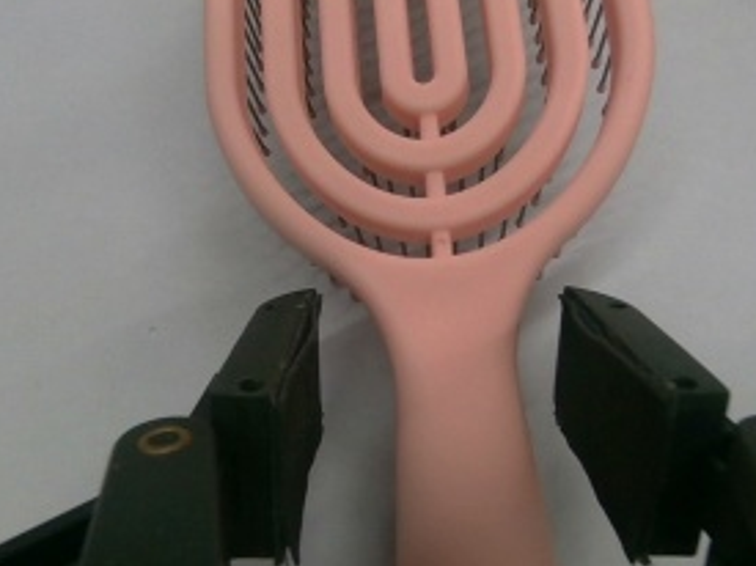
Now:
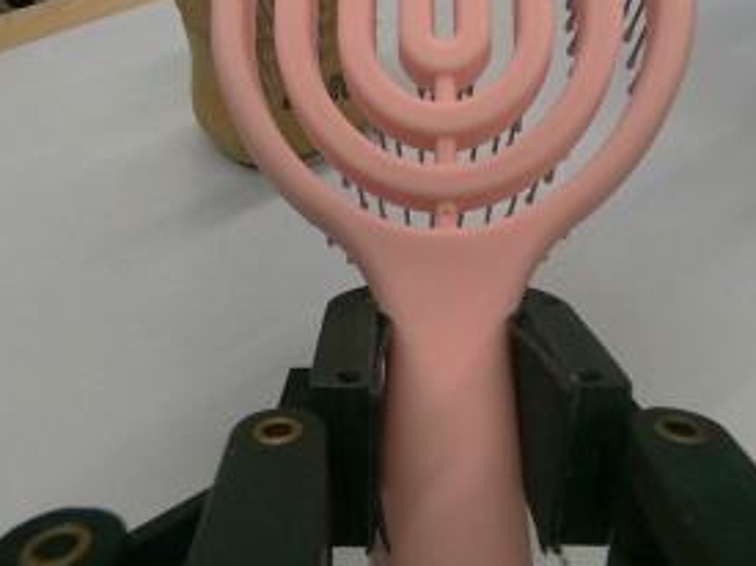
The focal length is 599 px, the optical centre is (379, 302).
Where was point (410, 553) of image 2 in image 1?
moved
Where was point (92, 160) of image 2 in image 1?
out of view
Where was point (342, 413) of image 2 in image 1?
on the gripper
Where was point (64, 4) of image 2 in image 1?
out of view
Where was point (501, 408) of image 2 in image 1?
moved
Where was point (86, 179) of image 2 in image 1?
out of view
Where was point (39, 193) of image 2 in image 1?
out of view
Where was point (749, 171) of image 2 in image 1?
out of view
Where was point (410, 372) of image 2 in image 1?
moved
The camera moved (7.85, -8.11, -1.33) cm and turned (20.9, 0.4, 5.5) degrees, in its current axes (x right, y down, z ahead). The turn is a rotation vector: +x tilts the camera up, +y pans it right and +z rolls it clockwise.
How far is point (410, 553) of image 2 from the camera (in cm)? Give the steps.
In image 1: it moved, so can't triangulate
Estimated depth ≈ 7.6 cm
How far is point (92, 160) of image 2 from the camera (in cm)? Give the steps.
In image 1: out of view, so can't triangulate
Estimated depth ≈ 27.3 cm
